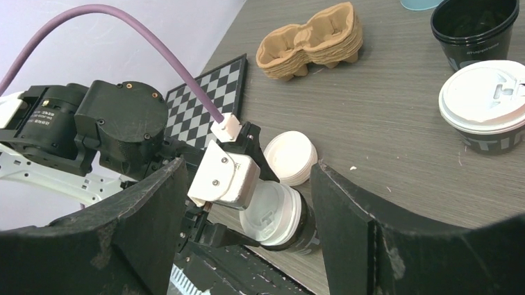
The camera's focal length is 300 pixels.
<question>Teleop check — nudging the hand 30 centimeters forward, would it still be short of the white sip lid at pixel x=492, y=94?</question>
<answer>No</answer>
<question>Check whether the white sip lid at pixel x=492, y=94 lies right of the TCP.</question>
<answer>Yes</answer>
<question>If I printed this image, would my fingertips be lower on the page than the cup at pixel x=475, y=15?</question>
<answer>Yes</answer>
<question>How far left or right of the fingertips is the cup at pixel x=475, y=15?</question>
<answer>30.7 centimeters right</answer>
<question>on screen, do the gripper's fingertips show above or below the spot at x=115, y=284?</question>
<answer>Above</answer>
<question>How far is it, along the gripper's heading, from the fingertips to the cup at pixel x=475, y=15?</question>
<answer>30.1 centimeters</answer>
